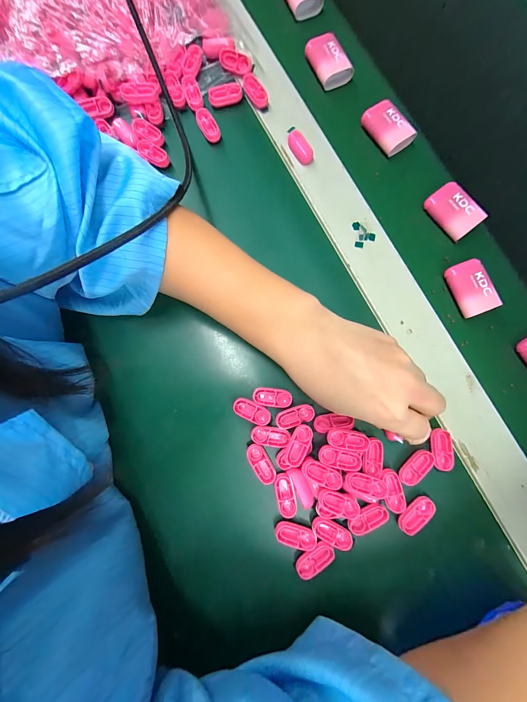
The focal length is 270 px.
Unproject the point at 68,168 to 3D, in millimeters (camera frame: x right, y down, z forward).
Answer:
(-114, -107, 158)

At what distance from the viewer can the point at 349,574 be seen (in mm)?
241

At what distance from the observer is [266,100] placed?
0.894 feet

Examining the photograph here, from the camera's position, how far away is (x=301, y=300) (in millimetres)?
184

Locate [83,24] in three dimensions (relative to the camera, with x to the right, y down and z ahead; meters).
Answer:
(-0.161, -0.293, 0.242)

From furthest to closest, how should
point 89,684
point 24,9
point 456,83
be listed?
point 456,83 > point 24,9 > point 89,684

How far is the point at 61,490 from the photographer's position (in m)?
0.17

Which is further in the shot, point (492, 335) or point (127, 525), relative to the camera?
point (492, 335)

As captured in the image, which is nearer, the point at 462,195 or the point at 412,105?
the point at 462,195

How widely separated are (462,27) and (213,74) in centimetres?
36.1

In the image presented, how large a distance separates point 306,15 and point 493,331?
405mm

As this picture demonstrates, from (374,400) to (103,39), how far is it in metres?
0.39

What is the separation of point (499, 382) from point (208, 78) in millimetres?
424

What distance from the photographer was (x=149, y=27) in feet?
0.83

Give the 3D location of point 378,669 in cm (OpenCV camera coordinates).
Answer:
(6.9, 19.1, 16.2)

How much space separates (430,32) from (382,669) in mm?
689

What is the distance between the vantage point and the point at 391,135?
0.27 meters

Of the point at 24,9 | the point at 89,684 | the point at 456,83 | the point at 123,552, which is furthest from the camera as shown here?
the point at 456,83

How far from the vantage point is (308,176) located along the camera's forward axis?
271 mm

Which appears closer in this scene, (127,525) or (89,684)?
(89,684)

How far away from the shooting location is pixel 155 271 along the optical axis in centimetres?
19.0

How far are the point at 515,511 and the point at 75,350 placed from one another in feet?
1.26

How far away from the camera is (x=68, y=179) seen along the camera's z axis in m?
0.16
